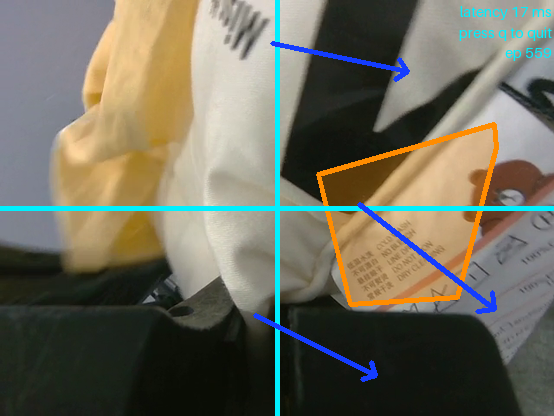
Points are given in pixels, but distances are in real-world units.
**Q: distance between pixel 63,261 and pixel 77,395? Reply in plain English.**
Straight-line distance, pixel 63,261 to pixel 77,395: 22.4 cm.

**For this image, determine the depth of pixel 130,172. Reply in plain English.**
The scene depth at pixel 130,172 is 21.9 cm.

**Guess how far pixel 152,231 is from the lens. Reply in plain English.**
Pixel 152,231 appears at a camera distance of 23.5 cm.

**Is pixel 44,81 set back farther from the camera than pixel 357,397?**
yep

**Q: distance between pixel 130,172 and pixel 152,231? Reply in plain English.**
Pixel 130,172 and pixel 152,231 are 4.4 cm apart.

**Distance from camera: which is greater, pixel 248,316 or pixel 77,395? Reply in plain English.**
In this photo, of pixel 248,316 and pixel 77,395, the more distant one is pixel 248,316.

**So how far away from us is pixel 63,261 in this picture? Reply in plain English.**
Pixel 63,261 lies at roughly 21.6 cm from the camera.

